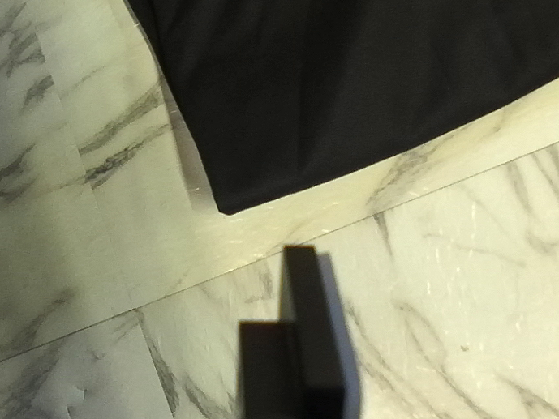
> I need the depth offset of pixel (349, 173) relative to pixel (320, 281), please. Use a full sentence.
Seen from the camera, pixel (349, 173) lies further off than pixel (320, 281) by about 44.1 cm.
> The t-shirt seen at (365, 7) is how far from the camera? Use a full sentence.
The estimated depth of the t-shirt seen at (365, 7) from the camera is 56.8 cm.
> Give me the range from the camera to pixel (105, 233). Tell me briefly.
By my estimate, pixel (105, 233) is 60.7 cm from the camera.
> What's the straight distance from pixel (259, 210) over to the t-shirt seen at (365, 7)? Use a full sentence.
The distance from pixel (259, 210) to the t-shirt seen at (365, 7) is 14.3 cm.
